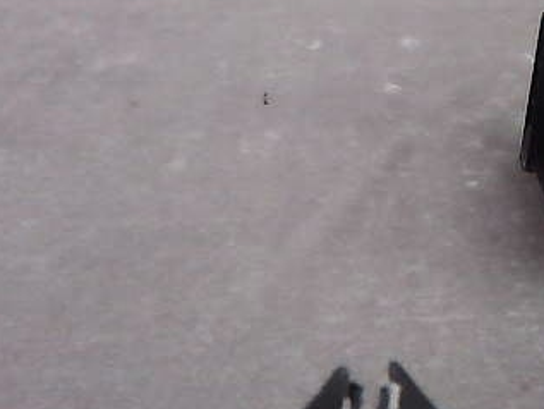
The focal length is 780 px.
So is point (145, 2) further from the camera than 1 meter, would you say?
No
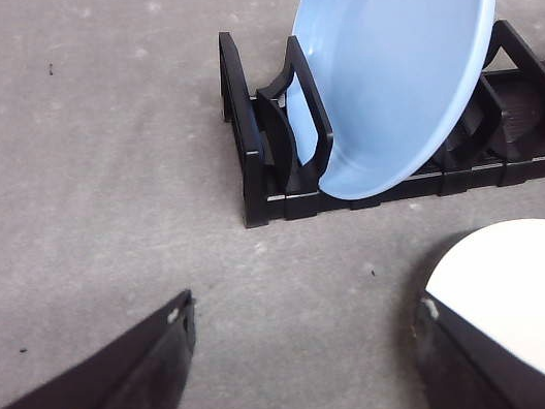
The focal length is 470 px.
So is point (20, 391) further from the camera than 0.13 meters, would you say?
Yes
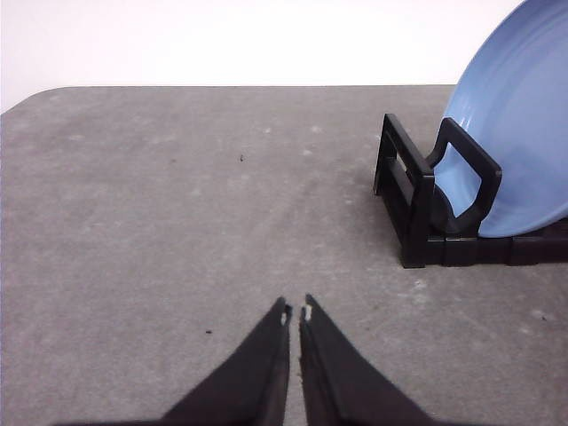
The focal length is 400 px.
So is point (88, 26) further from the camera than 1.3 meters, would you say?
No
